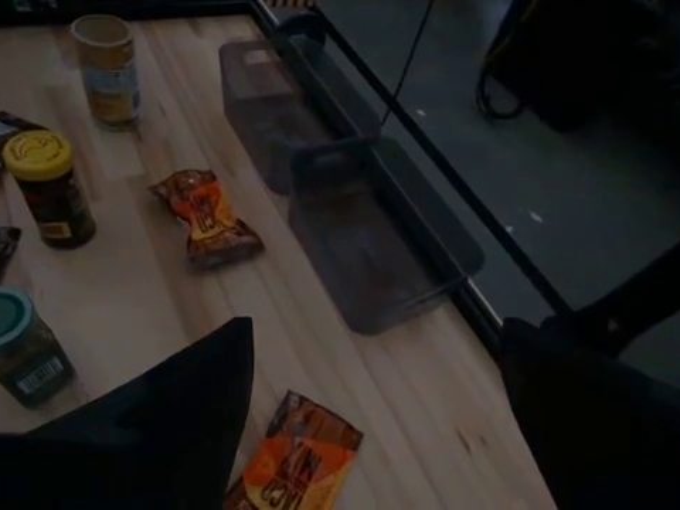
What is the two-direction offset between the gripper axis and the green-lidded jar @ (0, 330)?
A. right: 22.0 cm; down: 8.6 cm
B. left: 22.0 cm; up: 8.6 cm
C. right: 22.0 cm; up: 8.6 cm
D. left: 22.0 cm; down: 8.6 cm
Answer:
D. left: 22.0 cm; down: 8.6 cm
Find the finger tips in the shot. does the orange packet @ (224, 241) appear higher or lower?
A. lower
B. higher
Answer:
B. higher
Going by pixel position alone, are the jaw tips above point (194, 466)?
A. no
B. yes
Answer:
B. yes
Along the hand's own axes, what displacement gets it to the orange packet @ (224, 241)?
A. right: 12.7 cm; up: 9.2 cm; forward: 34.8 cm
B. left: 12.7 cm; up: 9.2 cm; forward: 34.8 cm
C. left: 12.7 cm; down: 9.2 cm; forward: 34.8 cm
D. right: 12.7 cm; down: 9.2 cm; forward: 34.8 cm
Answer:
C. left: 12.7 cm; down: 9.2 cm; forward: 34.8 cm
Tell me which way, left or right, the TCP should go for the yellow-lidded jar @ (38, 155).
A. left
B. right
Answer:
A. left
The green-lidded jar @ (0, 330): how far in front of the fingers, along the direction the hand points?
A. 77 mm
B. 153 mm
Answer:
B. 153 mm
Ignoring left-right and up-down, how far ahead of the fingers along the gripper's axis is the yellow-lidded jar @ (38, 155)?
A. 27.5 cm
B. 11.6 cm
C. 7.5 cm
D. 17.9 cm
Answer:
A. 27.5 cm
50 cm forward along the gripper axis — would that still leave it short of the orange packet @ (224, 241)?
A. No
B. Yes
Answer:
A. No
